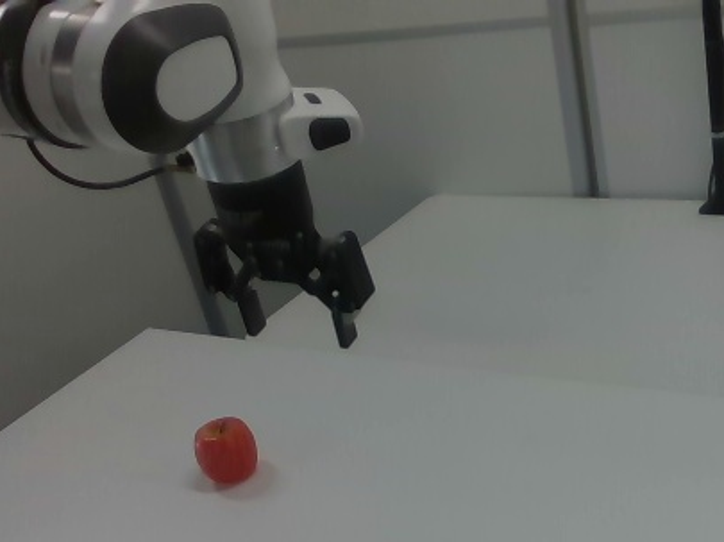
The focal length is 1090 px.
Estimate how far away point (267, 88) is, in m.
0.785
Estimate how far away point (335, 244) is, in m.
0.861
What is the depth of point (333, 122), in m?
0.824
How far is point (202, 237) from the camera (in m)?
0.902
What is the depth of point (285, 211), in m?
0.843
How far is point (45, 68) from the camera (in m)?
0.694
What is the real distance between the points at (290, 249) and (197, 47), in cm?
20.7
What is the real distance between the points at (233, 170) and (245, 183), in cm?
2.2
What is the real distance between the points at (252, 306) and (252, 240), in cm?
11.3
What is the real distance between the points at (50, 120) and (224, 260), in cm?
23.1
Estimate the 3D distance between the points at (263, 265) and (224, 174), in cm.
10.6
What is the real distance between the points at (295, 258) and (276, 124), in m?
0.119
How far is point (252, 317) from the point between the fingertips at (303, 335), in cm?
4.7
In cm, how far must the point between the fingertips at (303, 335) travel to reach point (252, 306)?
5.1
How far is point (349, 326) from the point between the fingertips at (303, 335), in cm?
5.9
